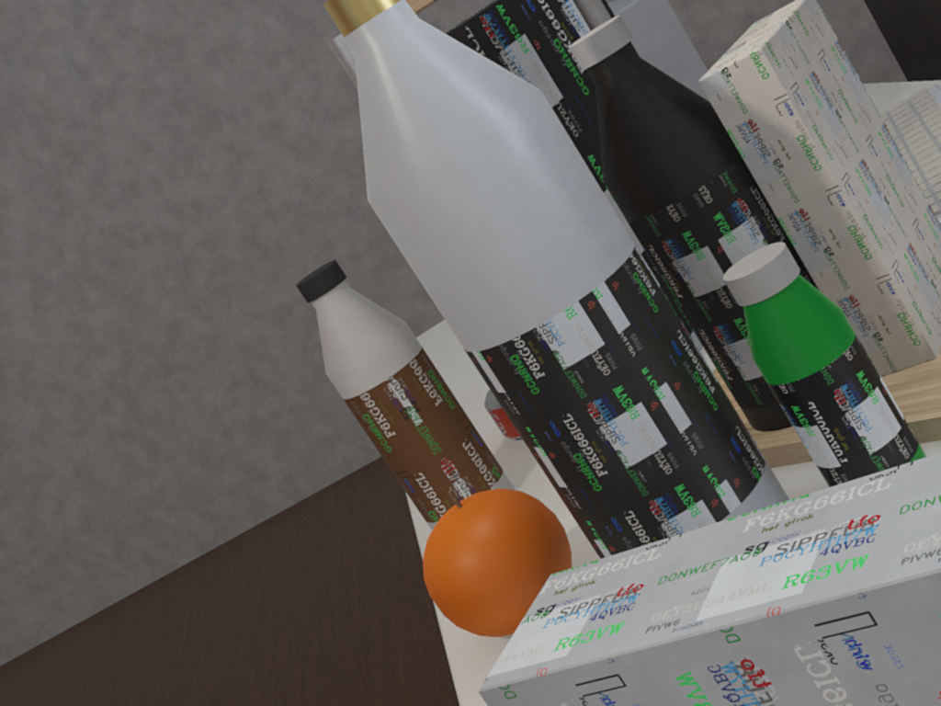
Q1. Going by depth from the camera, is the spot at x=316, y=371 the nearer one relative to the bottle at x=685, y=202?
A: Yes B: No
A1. B: No

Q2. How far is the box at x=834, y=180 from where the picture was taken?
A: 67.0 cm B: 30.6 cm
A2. A: 67.0 cm

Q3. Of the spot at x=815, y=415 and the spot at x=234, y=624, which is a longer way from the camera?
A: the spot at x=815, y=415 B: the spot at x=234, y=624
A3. B: the spot at x=234, y=624

